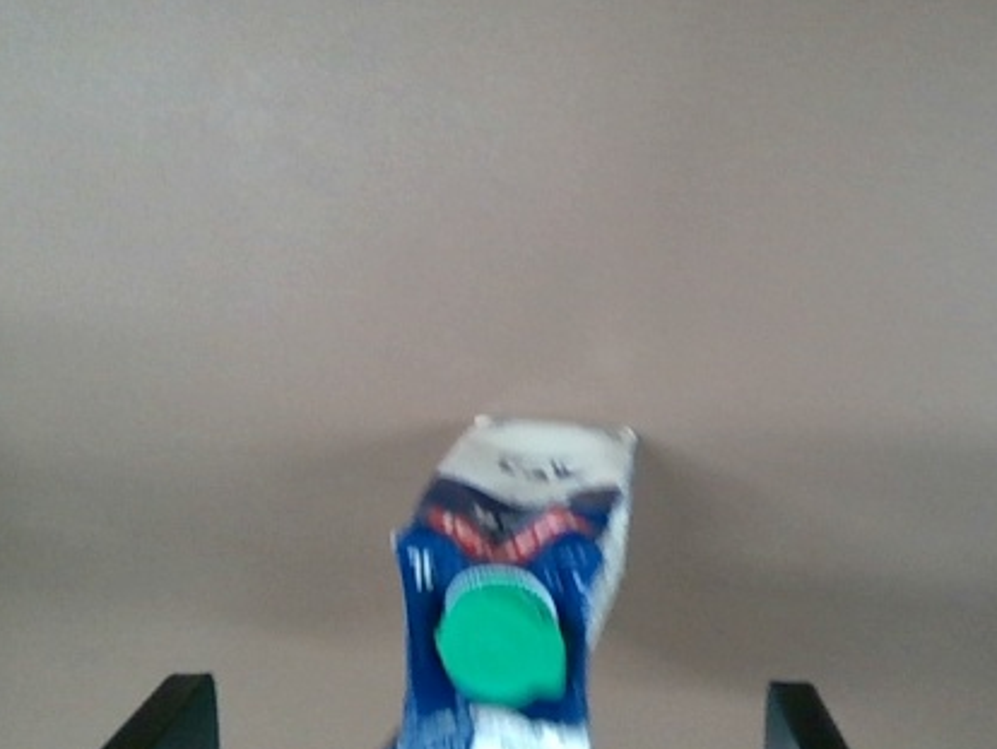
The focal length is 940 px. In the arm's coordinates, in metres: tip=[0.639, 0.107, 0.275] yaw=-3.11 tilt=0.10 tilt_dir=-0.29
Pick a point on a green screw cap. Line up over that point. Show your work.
Green screw cap: at (499, 632)
Where the gripper would land: (552, 551)
Error right in the picture ~ -0.011 m
Error up in the picture ~ -0.016 m
Picture right, in the arm's axes = (cos(yaw), sin(yaw)) = (cos(-3.11), sin(-3.11)) = (-1.000, -0.032)
Picture up, in the arm's axes = (-sin(yaw), cos(yaw)) = (0.032, -1.000)
Move = error right * picture right + error up * picture up = -0.011 * (-1.000, -0.032) + (-0.016) * (0.032, -1.000) = (0.010, 0.016) m
Target = tip + move = (0.639, 0.107) + (0.010, 0.016) = (0.649, 0.123) m
Distance to move = sqrt(0.010**2 + 0.016**2) = 0.019 m
Lined up before moving (within 0.02 m)? 0.019 < 0.02, so yes
